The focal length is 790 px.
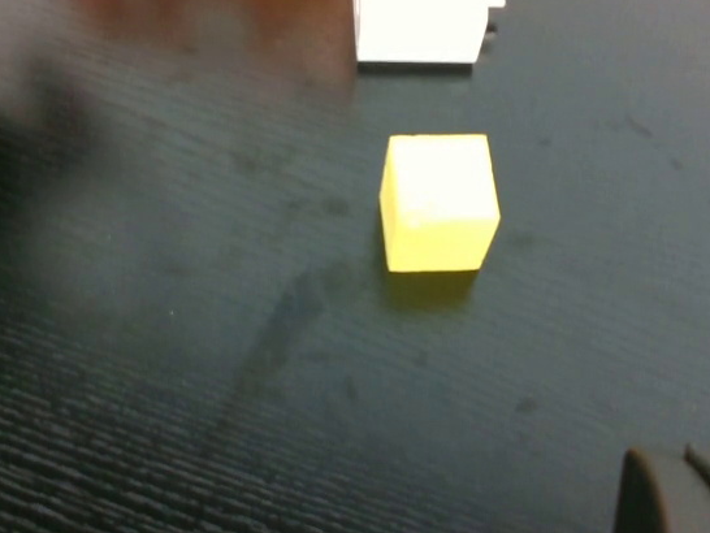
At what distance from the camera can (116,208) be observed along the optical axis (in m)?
0.303

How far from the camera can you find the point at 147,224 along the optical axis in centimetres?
30.1

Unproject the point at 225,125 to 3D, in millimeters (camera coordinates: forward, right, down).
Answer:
(329, -53, -58)

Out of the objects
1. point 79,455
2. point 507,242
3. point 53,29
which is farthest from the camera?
point 53,29

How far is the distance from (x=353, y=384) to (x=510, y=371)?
0.190 feet

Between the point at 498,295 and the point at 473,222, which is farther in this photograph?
the point at 498,295

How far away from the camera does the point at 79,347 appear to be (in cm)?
27.3

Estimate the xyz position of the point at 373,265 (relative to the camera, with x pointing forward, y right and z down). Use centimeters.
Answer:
(30.2, 0.7, 0.0)

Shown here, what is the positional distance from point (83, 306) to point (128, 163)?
0.211 ft

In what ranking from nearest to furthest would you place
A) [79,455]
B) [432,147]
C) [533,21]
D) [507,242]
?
[79,455]
[432,147]
[507,242]
[533,21]

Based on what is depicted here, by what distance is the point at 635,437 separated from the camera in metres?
0.277

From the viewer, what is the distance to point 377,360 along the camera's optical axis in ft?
0.924

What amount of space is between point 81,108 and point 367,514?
198 mm

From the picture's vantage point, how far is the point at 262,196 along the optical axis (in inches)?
12.32

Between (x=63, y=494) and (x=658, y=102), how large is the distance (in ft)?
0.963

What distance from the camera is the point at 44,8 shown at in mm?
352

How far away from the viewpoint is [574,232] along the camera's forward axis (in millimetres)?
319

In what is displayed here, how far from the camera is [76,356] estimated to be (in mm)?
271

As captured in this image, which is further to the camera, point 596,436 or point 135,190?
point 135,190

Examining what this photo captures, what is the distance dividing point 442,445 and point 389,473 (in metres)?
0.021

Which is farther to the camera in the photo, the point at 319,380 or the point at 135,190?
the point at 135,190

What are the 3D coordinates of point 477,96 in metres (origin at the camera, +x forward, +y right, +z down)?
(0.351, 0.054, -0.075)

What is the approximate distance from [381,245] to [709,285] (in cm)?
13.1
